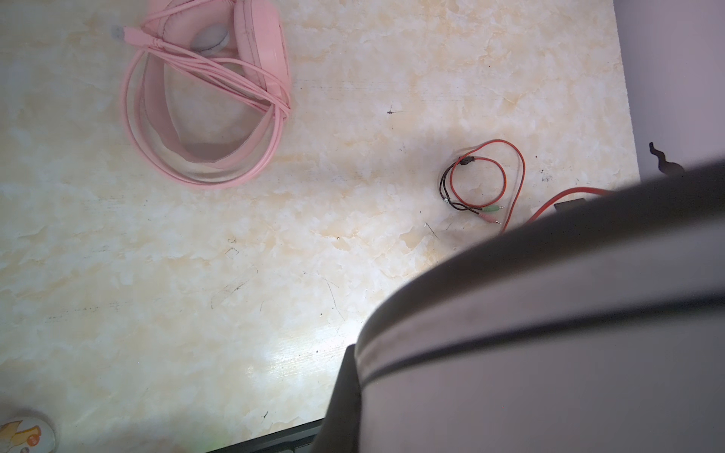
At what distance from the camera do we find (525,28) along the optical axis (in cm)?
49.9

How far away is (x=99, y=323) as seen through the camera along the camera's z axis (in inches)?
11.66

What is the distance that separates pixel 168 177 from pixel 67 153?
12.1 centimetres

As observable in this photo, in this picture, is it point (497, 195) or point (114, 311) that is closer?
point (114, 311)

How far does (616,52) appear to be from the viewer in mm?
565

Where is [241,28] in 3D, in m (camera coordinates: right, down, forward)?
(-0.133, -0.184, 0.268)

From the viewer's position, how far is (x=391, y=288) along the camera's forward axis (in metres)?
0.391

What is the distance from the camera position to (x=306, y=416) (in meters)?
0.347

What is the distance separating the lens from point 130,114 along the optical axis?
318 mm

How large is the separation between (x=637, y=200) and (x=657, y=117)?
32.09 inches

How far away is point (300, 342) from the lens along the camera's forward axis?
1.152 feet

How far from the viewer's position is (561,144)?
1.643 feet

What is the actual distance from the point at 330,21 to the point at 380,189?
0.257 meters

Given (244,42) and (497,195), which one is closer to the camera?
(244,42)

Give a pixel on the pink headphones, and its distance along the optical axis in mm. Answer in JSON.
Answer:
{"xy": [204, 98], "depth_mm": 342}

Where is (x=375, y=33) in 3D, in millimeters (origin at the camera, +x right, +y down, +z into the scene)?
(14, -278, 414)

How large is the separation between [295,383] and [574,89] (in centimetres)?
71.9

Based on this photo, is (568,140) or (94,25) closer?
(94,25)
